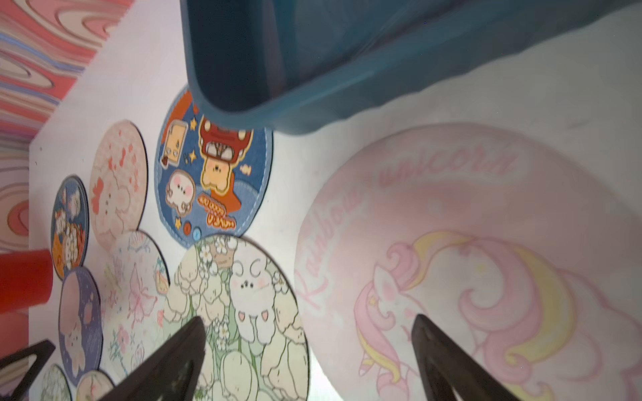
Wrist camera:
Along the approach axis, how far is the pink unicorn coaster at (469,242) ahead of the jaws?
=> 4.0 cm
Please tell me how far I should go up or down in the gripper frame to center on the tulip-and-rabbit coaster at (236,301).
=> Down 8.1 cm
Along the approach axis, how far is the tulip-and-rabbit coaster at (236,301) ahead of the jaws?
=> 8.2 cm
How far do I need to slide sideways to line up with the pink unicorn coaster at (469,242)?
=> Right 8.8 cm
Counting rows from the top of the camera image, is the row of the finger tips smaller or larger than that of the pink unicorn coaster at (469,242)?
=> Larger
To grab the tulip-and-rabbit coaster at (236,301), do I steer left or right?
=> Left
